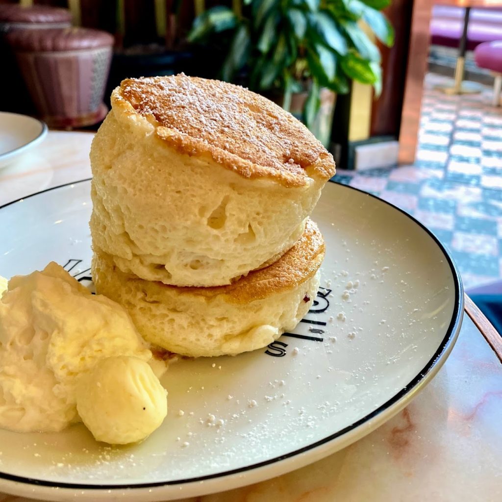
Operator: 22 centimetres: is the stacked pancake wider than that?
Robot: No
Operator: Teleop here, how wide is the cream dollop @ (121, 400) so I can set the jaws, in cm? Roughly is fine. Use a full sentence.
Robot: The width across the cream dollop @ (121, 400) works out to 3 centimetres.
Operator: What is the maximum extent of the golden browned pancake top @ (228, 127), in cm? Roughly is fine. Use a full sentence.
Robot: At its longest, the golden browned pancake top @ (228, 127) measures roughly 9 centimetres.
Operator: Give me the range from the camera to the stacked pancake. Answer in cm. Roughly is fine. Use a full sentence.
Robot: The estimated depth of the stacked pancake from the camera is 32 centimetres.
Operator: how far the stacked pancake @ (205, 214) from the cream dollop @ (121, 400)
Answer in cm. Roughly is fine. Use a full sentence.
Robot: The cream dollop @ (121, 400) lies at a distance from the stacked pancake @ (205, 214) of about 8 centimetres.
